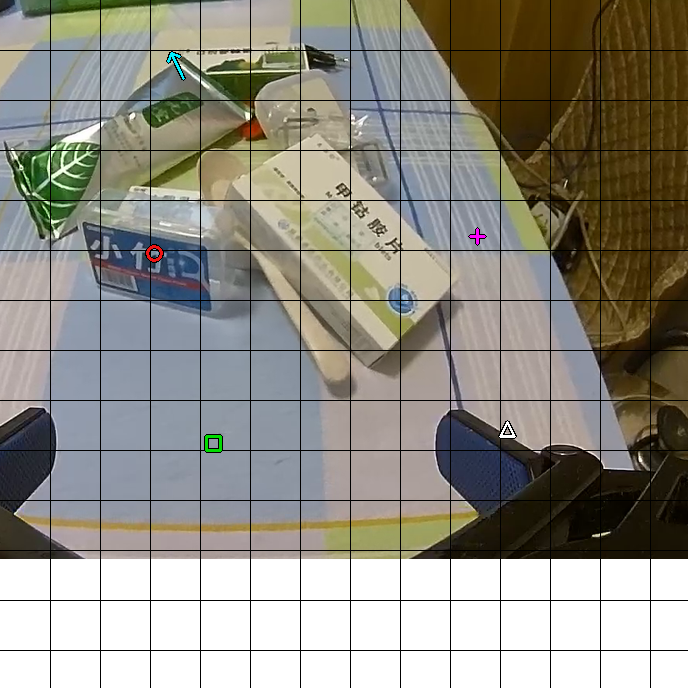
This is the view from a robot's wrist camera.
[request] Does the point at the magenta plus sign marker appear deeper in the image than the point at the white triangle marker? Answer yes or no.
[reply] yes
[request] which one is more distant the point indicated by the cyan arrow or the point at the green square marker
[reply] The point indicated by the cyan arrow is deeper.
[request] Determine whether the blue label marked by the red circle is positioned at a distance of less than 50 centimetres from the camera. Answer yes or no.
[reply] yes
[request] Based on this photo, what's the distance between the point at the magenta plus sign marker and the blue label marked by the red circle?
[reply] It's about 21.5 centimetres.
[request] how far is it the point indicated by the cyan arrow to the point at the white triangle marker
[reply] Roughly 47.0 centimetres.
